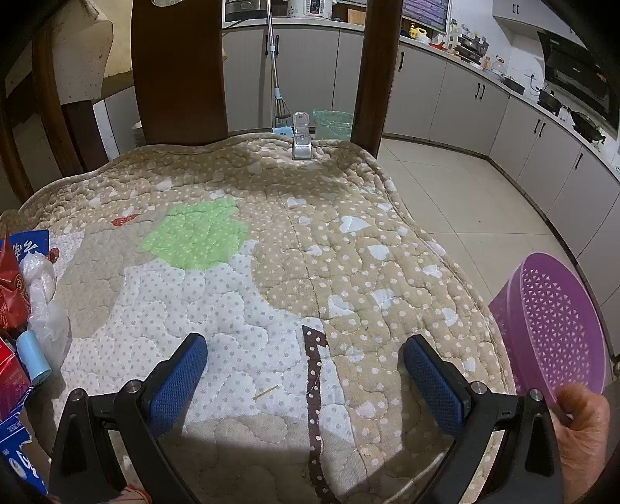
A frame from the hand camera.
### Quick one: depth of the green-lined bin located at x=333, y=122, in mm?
1086 mm.

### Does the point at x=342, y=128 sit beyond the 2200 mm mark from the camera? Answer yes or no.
No.

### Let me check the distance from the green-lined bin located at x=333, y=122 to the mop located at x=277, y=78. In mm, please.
405 mm.

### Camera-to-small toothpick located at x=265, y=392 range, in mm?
103 mm.

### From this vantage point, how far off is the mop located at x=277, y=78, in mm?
972 mm.

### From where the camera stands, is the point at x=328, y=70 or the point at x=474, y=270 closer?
The point at x=474, y=270.

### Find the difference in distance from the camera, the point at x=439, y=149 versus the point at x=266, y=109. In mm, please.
414 mm.

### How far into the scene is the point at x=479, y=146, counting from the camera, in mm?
1403 mm.

